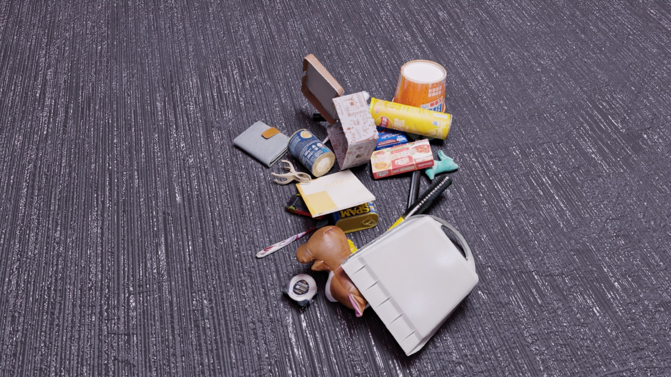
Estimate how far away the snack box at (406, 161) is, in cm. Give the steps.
Edge pixels: (371, 165), (431, 152)
True span parallel to the image plane ≈ 15.6 cm
Apparent span = √((431 − 371)² + (165 − 152)²) = 61 px
Focal length ≈ 480 px
Distance from the camera = focal length × true span / apparent span = 480 × 15.6 / 61 = 122.8 cm
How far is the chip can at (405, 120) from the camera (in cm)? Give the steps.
Edge pixels: (369, 110), (450, 128)
True span parallel to the image plane ≈ 21.5 cm
Apparent span = √((450 − 369)² + (128 − 110)²) = 83 px
Distance from the camera = focal length × true span / apparent span = 480 × 21.5 / 83 = 124.3 cm
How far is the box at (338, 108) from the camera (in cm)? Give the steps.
Edge pixels: (310, 54), (365, 163)
True span parallel to the image plane ≈ 30.4 cm
Apparent span = √((365 − 310)² + (163 − 54)²) = 122 px
Distance from the camera = focal length × true span / apparent span = 480 × 30.4 / 122 = 119.6 cm
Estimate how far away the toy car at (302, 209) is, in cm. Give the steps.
Edge pixels: (292, 194), (321, 219)
True span parallel to the image plane ≈ 9.0 cm
Apparent span = √((321 − 292)² + (219 − 194)²) = 38 px
Distance from the camera = focal length × true span / apparent span = 480 × 9.0 / 38 = 113.7 cm
